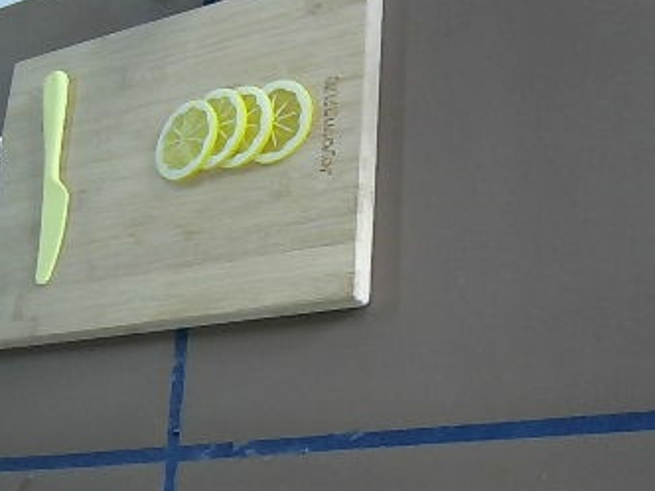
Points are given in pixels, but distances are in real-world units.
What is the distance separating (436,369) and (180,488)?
0.186m

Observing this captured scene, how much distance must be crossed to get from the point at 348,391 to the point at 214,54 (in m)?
0.273

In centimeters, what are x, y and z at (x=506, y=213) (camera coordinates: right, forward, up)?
(10.4, 52.7, 1.9)

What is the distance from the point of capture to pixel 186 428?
1.950 feet

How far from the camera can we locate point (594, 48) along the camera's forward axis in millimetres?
534

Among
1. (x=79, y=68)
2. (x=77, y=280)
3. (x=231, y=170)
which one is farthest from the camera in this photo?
(x=79, y=68)

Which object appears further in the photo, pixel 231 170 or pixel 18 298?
pixel 18 298

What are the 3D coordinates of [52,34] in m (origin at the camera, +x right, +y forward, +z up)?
(-0.226, 0.803, 0.174)

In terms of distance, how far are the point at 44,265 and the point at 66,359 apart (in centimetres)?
7.1

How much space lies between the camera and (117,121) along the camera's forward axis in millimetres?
702

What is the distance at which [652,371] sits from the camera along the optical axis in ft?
1.482

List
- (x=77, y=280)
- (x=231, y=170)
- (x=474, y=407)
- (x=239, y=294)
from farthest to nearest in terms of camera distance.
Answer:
(x=77, y=280), (x=231, y=170), (x=239, y=294), (x=474, y=407)

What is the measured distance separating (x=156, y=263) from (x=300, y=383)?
0.464 ft

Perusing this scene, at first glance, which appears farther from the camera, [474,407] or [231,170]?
[231,170]

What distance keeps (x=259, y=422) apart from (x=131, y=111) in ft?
0.868

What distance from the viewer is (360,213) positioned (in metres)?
0.562

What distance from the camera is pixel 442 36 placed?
1.952ft

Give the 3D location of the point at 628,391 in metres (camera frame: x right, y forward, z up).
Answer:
(0.155, 0.455, -0.075)

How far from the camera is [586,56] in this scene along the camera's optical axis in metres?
0.535

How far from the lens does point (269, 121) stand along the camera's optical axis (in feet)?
2.008

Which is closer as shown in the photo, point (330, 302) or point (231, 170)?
point (330, 302)

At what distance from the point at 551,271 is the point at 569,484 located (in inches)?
4.66

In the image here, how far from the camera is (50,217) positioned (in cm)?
69.7
